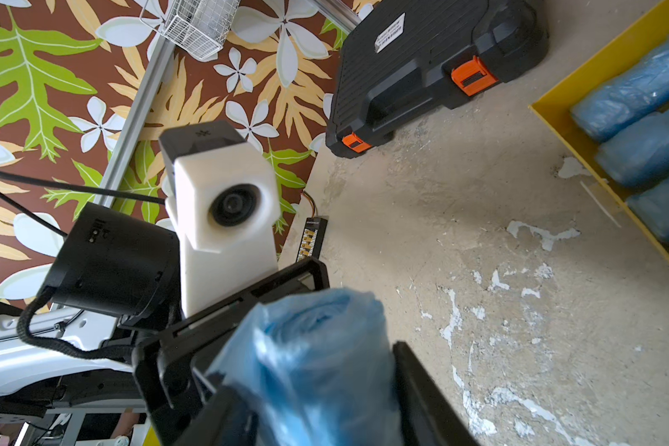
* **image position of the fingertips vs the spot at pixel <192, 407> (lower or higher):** Higher
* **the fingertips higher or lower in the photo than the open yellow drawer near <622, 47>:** Lower
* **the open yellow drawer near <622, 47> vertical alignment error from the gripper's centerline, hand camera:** Up 0.087 m
